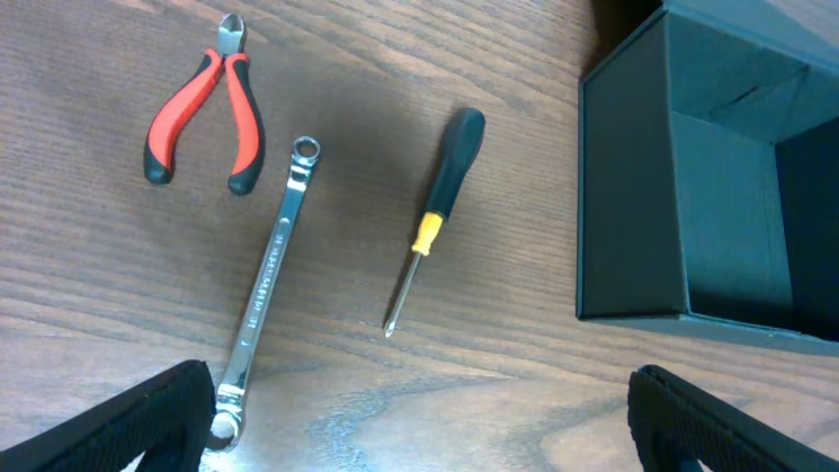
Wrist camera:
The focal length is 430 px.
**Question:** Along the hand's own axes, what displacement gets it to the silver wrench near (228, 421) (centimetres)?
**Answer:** left 9.2; down 9.7; forward 7.2

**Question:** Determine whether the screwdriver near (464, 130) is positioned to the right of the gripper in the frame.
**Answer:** yes

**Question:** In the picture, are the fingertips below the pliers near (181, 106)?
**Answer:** yes

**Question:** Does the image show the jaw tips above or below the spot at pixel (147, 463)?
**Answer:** above

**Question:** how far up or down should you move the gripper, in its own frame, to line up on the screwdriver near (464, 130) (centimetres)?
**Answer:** up 1.6

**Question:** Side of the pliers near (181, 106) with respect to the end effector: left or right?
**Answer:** left

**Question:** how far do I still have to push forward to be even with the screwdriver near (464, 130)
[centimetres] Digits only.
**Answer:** 19.4

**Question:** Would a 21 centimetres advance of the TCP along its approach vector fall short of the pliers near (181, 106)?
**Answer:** no

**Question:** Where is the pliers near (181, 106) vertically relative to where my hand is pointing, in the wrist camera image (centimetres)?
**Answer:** up 3.6

